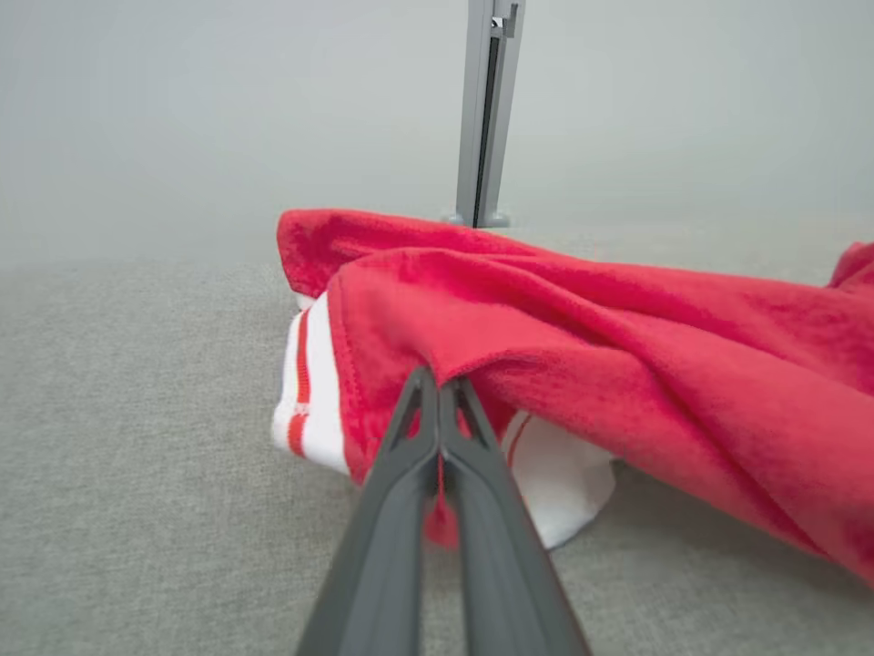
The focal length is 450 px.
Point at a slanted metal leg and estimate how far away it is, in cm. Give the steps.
Location: (479, 174)
Edges: (462, 110), (509, 114)
Size in the image = √((509 - 462)² + (114 - 110)²) = 47 px
Physical size ≈ 6.4 cm
Distance = focal length · physical size / size in the image = 450 · 6.4 / 47 = 61.3 cm
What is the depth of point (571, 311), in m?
0.140
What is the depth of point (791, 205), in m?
0.794
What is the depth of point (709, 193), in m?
0.752
